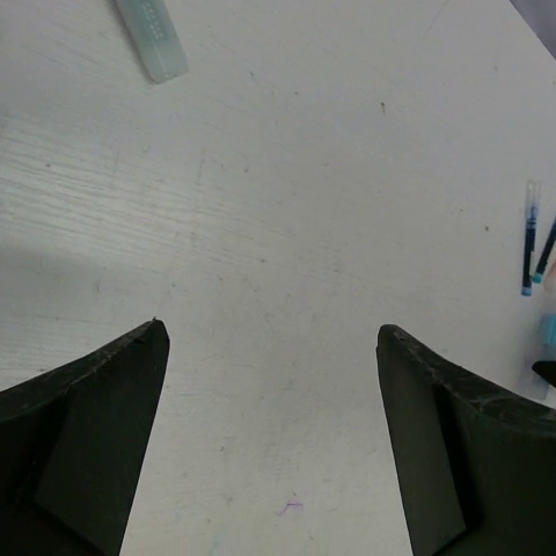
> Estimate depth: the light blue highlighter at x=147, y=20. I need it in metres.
Roughly 0.234 m.
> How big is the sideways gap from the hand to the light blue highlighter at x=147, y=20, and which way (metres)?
Roughly 0.068 m left.
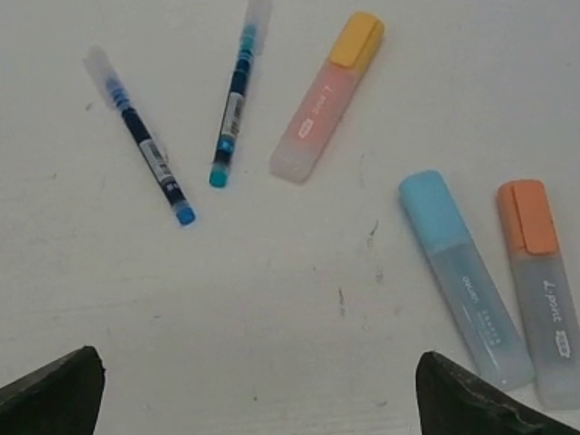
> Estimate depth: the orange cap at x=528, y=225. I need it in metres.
Roughly 0.293 m.
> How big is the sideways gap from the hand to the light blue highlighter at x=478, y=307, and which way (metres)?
Roughly 0.099 m right.
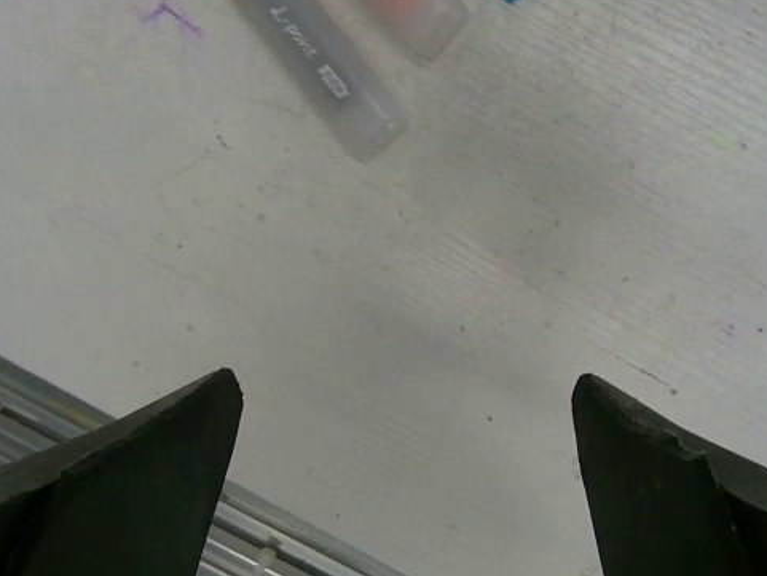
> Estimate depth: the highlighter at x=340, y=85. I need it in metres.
Roughly 0.223 m.
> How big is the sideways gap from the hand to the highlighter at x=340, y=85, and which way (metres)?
Roughly 0.027 m left.
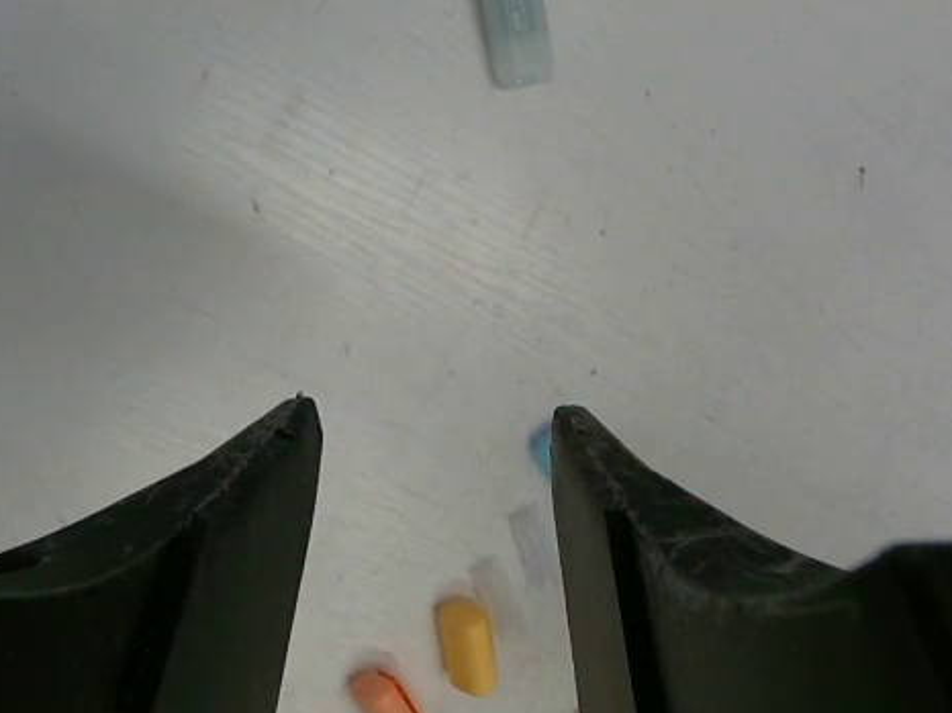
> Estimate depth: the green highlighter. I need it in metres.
Roughly 0.297 m.
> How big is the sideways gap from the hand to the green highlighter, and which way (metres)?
Roughly 0.021 m right.
